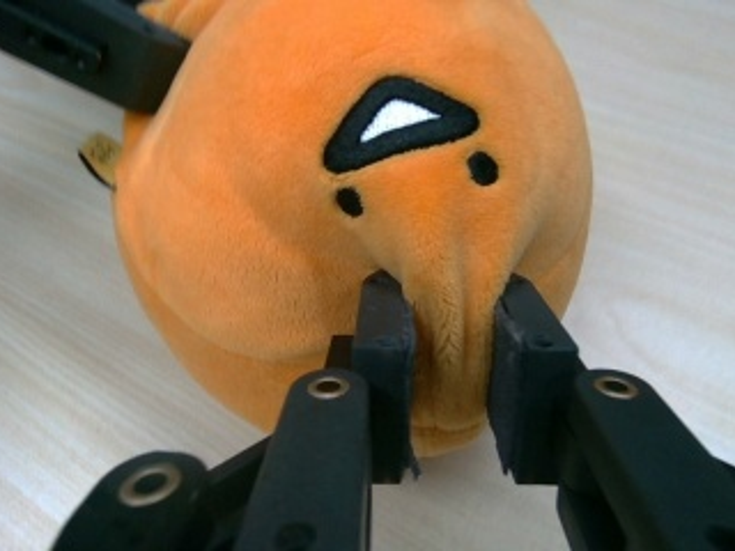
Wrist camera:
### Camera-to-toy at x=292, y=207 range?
8.0 cm

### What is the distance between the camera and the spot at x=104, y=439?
16.1 cm

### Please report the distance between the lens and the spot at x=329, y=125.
7.8 cm

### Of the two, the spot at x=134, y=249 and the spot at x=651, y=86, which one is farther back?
the spot at x=651, y=86

